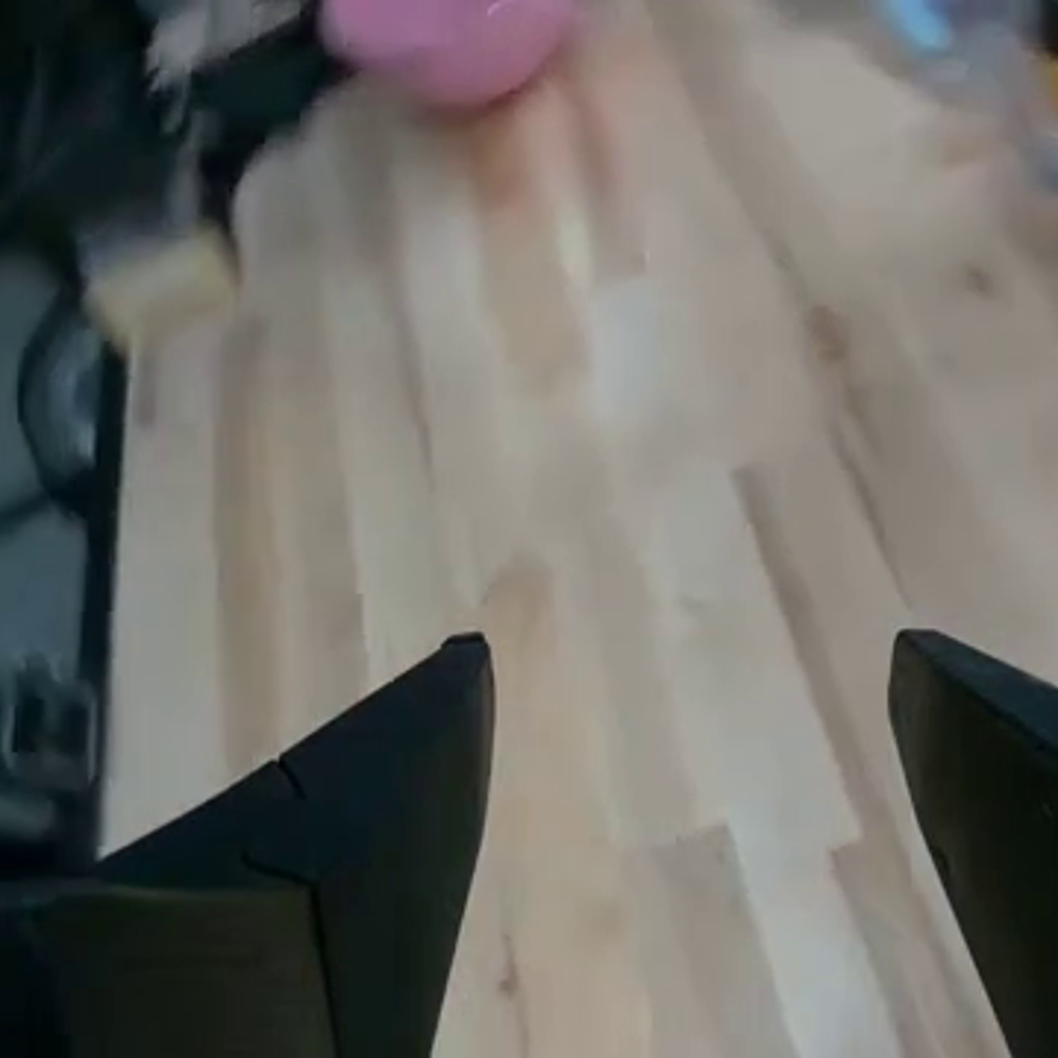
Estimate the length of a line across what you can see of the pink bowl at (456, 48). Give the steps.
Real size ≈ 11.8 cm
Edge pixels: (339, 54), (551, 54)
Size in the image = 551 − 339 = 212 px
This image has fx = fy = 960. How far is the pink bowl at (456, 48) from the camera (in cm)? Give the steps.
Distance from the camera = focal length × real size ÷ size in the image = 960 × 11.8 ÷ 212 = 53.4 cm
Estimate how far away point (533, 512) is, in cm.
42.7
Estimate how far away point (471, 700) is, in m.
0.09
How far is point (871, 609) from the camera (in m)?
0.36
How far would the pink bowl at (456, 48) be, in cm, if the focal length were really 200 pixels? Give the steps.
Distance from the camera = focal length × real size ÷ size in the image = 200 × 11.8 ÷ 212 = 11.1 cm
